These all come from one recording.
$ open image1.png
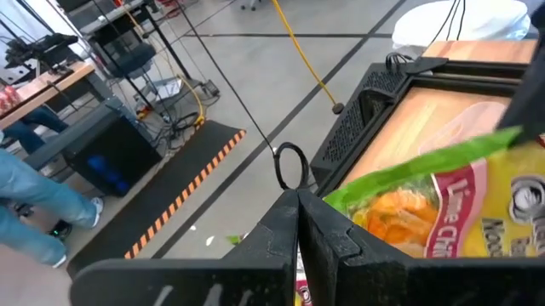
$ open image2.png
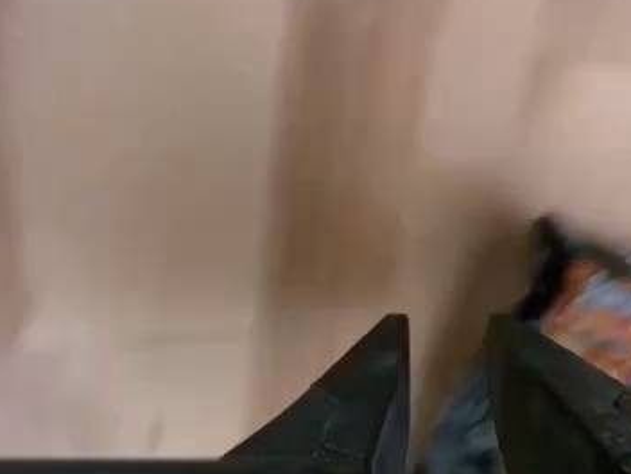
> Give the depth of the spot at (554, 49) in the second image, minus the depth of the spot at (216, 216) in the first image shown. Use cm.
-157
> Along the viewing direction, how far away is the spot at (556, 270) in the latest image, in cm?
12
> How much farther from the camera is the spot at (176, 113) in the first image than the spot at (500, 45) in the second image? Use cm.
262
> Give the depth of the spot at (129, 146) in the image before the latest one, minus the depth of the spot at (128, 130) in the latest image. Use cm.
203
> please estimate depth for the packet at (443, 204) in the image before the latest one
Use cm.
12
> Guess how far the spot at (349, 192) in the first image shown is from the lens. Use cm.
14
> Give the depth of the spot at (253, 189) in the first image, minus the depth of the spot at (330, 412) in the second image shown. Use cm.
164
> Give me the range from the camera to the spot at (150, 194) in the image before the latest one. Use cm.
205
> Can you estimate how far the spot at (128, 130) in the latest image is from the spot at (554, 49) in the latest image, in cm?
7
